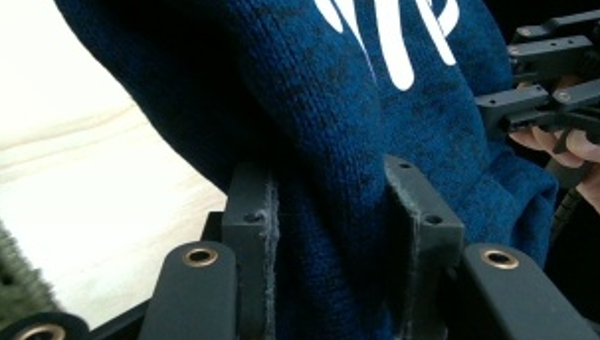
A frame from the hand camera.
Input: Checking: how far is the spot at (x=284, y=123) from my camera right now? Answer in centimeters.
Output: Roughly 8.4 centimeters from the viewpoint.
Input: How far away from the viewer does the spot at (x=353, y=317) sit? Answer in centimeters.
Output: I'd say 9.1 centimeters.
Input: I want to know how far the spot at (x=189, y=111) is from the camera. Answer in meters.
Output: That's 0.096 meters.
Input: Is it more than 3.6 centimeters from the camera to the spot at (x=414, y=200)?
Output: yes
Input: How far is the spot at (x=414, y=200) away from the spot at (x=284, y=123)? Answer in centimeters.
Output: My estimate is 2.9 centimeters.
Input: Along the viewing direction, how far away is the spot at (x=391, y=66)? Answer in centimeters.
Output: It's roughly 15.8 centimeters from the lens.
